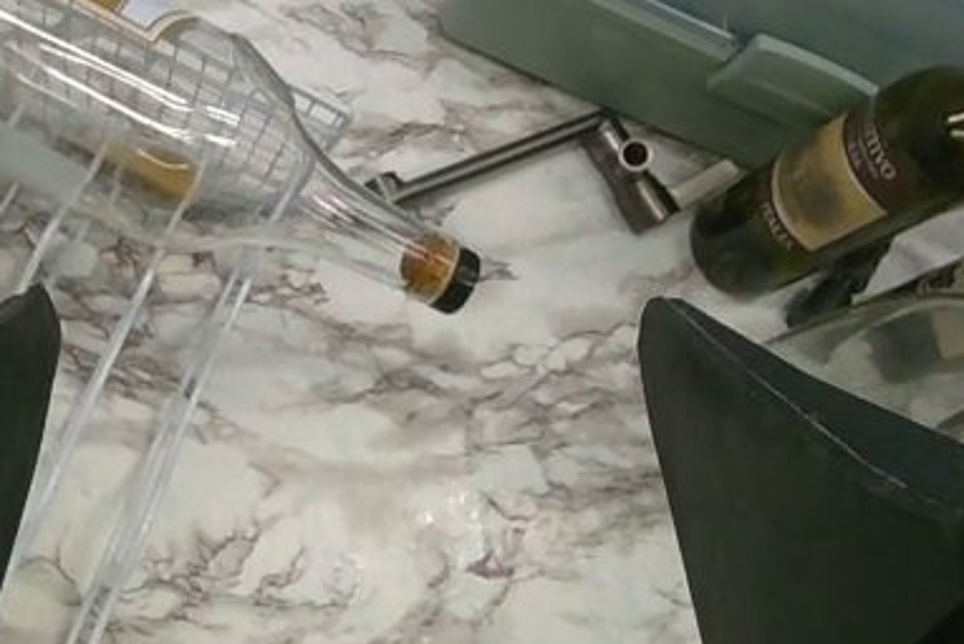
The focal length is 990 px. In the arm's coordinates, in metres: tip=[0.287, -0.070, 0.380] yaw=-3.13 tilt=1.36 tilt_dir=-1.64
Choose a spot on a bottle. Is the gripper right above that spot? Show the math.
Bottle: at (26, 56)
Spot straight below the gripper: (92, 576)
Error right in the picture ≈ -0.063 m
Error up in the picture ≈ 0.160 m
Picture right, in the arm's axes = (cos(yaw), sin(yaw)) = (cos(-3.13), sin(-3.13)) = (-1.000, -0.012)
Picture up, in the arm's axes = (-sin(yaw), cos(yaw)) = (0.012, -1.000)
Move = error right * picture right + error up * picture up = -0.063 * (-1.000, -0.012) + 0.160 * (0.012, -1.000) = (0.065, -0.159) m
New position = tip + move = (0.287, -0.070) + (0.065, -0.159) = (0.352, -0.229) m
Distance to move = sqrt(0.065^2 + (-0.159)^2) = 0.172 m
Lined up (within 0.02 m)? 0.172 >= 0.02, so no
